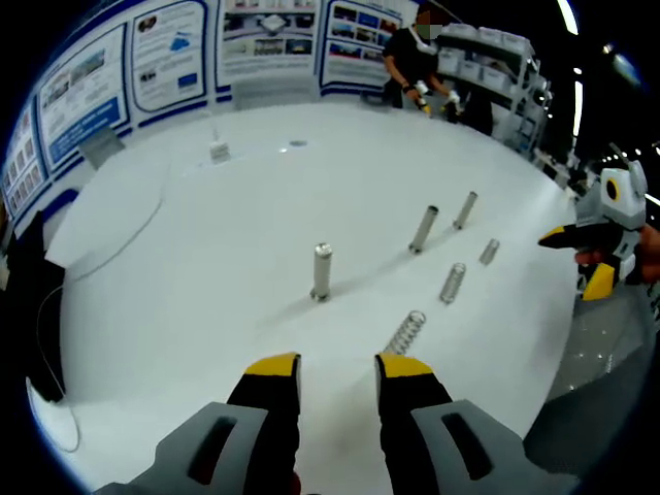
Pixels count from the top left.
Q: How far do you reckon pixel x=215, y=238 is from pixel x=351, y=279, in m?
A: 0.156m
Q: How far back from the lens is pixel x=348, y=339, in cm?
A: 16.1cm
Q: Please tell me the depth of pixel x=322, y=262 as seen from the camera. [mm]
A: 145mm
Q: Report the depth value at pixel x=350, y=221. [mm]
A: 259mm
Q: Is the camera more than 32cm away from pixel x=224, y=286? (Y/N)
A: N
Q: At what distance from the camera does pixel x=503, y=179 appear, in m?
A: 0.487m
